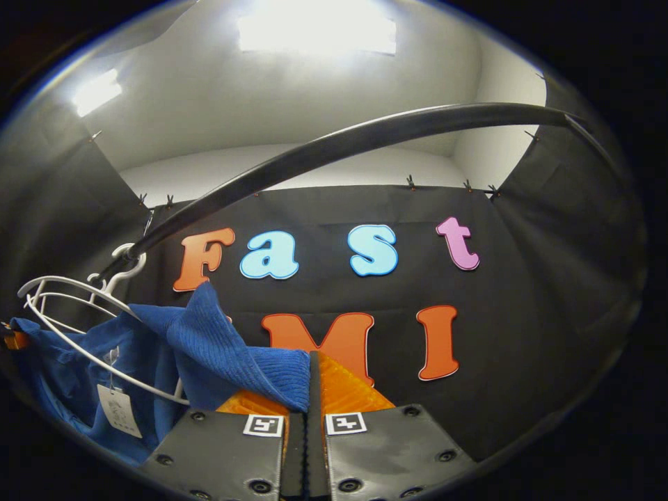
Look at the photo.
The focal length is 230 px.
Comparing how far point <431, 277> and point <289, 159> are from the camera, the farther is point <431, 277>.
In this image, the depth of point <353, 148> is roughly twelve centimetres.
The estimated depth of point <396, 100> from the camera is one hundred forty-five centimetres.
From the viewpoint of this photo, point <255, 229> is ninety-eight centimetres away.
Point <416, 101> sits one hundred forty-five centimetres from the camera.
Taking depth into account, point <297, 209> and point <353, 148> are ninety-seven centimetres apart.
